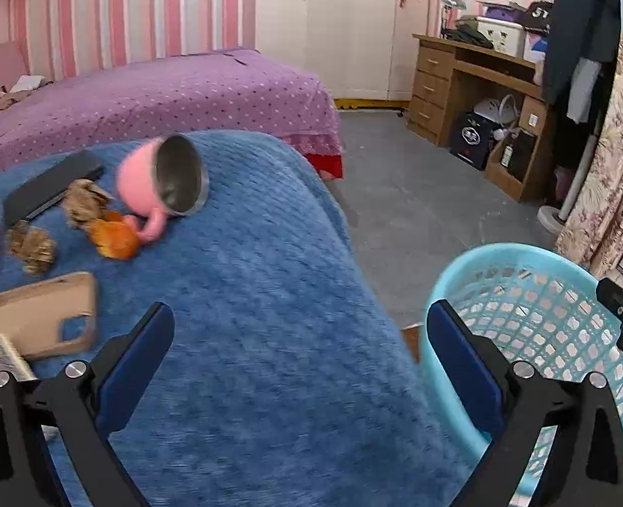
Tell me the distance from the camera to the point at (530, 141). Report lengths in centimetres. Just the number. 124.8
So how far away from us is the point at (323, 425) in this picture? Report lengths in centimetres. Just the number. 14.9
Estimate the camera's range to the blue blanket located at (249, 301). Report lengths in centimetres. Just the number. 21.1
